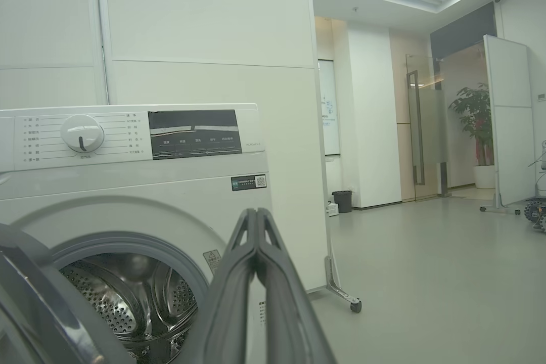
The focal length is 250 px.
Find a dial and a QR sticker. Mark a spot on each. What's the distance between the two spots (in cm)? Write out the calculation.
Dial: pixel (82, 132), depth ≈ 31.6 cm
QR sticker: pixel (249, 182), depth ≈ 40.6 cm
Gap across the image ≈ 22.3 cm
Depth gap = 40.6 - 31.6 = 9.0 cm
Total distance = √(gap across the image² + depth gap²) = √(22.3² + 9.0²) = 24.0 cm
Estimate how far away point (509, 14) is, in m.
2.75
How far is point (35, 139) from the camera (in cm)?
30.7
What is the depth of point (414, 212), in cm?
294.8
